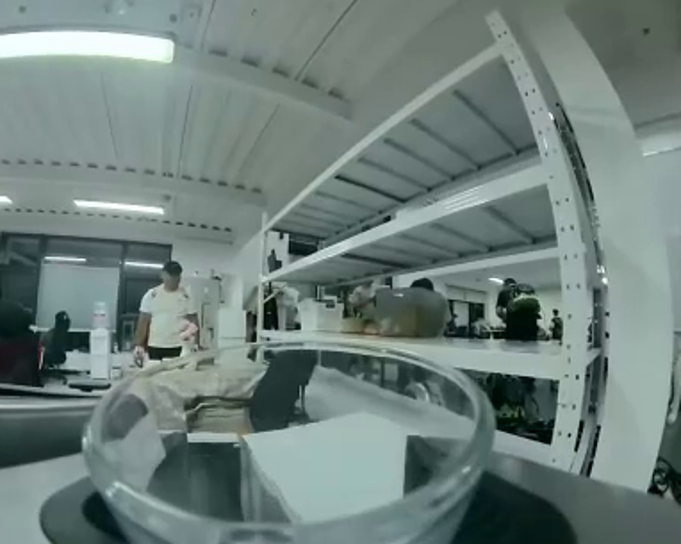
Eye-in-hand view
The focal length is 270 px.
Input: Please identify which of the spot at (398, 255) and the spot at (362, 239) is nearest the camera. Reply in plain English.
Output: For the spot at (398, 255) versus the spot at (362, 239), closer to the camera is the spot at (362, 239).
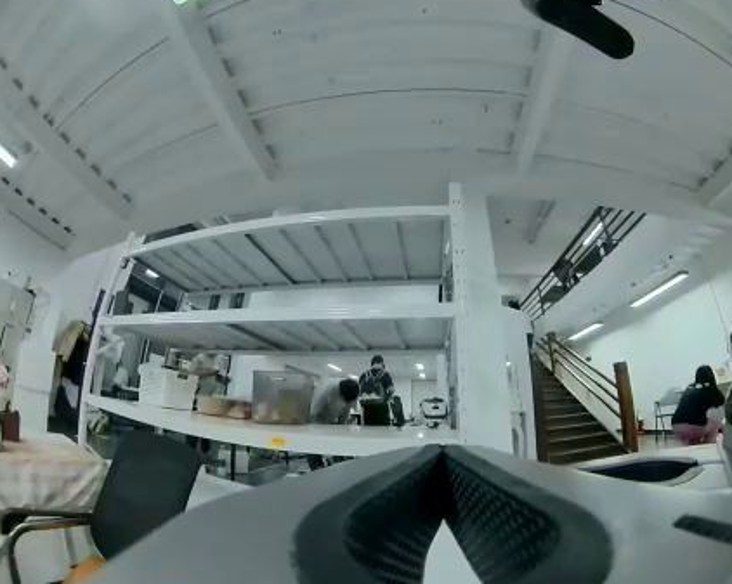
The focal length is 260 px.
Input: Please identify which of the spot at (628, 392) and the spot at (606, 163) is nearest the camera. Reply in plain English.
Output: For the spot at (628, 392) versus the spot at (606, 163), closer to the camera is the spot at (606, 163).
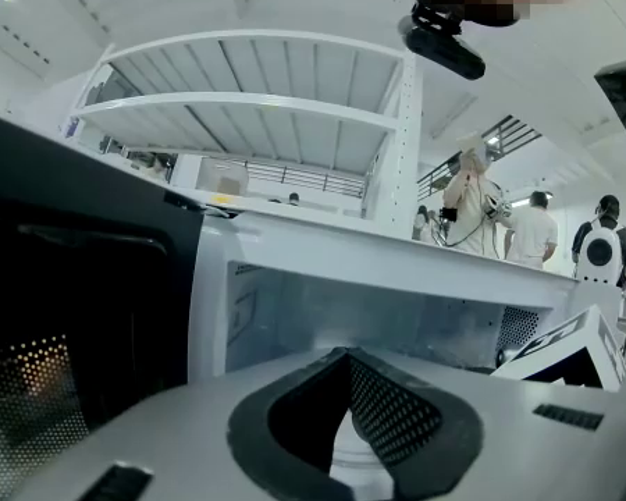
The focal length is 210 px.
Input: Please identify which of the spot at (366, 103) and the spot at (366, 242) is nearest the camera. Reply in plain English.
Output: For the spot at (366, 103) versus the spot at (366, 242), closer to the camera is the spot at (366, 242).
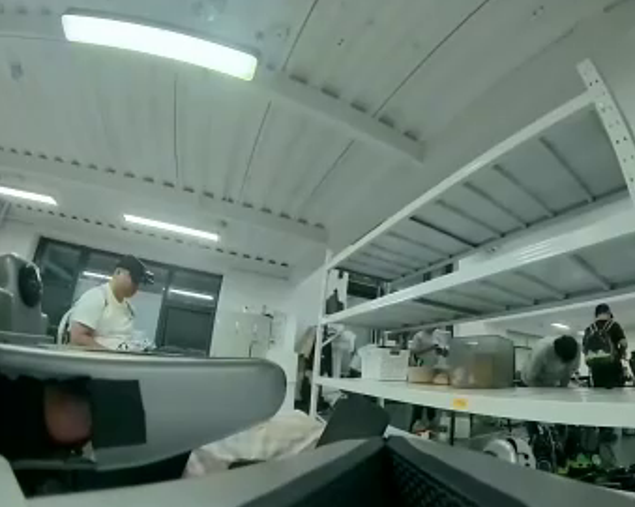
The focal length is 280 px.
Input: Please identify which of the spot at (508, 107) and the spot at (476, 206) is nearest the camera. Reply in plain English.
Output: For the spot at (508, 107) versus the spot at (476, 206), closer to the camera is the spot at (476, 206).
